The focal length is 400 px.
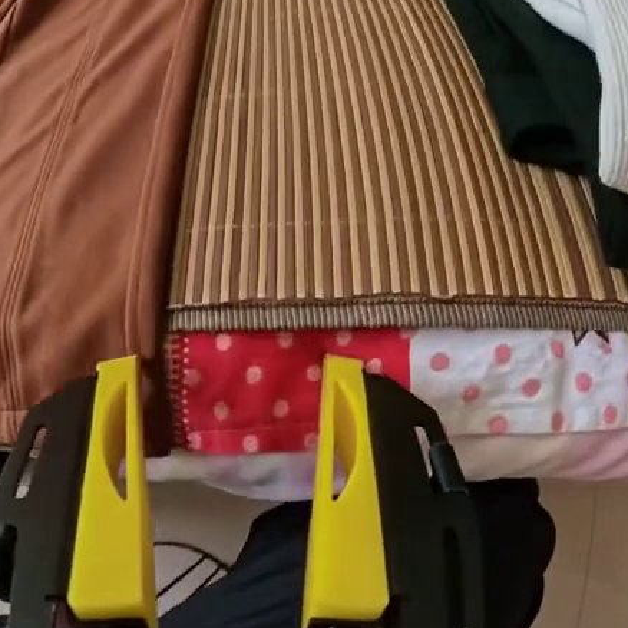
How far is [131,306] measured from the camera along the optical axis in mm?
166

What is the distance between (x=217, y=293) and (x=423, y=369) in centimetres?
9.5

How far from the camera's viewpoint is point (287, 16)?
25.2 cm

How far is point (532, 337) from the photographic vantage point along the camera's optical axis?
170mm

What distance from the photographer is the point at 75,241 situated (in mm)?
189

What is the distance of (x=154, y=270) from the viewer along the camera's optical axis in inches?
6.78

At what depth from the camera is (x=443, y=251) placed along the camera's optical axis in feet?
0.587

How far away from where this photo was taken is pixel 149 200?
187 millimetres

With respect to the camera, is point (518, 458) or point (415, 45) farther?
point (415, 45)

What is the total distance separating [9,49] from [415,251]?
449 millimetres

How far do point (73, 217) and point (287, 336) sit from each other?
14.1cm

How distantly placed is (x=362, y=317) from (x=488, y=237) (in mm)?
74

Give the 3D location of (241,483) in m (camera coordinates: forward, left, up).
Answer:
(0.175, 0.033, -0.080)

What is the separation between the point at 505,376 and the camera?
16.6cm

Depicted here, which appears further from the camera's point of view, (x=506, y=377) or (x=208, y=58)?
(x=208, y=58)

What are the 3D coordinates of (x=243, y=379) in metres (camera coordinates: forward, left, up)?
(0.165, 0.030, -0.027)

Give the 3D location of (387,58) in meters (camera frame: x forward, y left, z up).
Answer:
(0.228, -0.053, 0.160)

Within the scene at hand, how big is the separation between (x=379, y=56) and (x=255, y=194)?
0.426 feet

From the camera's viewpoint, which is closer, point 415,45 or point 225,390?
point 225,390

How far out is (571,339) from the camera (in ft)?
0.559

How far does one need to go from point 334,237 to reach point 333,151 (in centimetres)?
5.2
